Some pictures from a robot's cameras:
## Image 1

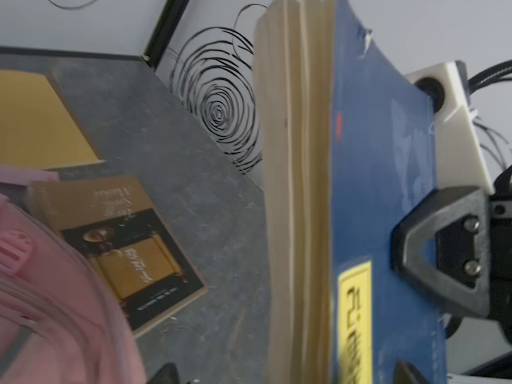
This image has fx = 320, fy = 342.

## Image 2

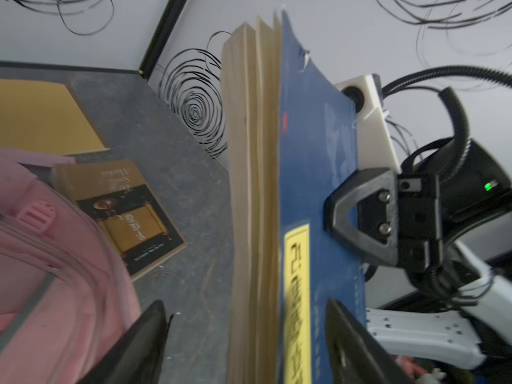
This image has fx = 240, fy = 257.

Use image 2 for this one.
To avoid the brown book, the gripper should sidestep right.
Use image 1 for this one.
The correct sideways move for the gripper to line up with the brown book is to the left.
